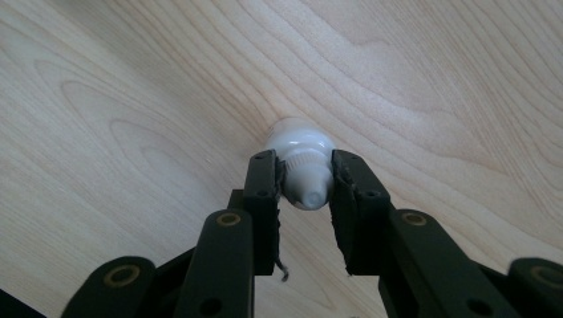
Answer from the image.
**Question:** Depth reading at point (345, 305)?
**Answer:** That's 185 millimeters.

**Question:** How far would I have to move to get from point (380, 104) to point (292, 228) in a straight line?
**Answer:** About 86 millimeters apart.

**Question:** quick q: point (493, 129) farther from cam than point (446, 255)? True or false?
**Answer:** true

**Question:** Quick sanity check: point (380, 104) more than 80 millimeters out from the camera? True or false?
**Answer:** true

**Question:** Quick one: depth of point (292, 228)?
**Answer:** Estimated at 171 millimeters.

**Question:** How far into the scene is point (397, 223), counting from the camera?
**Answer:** 71 millimeters.

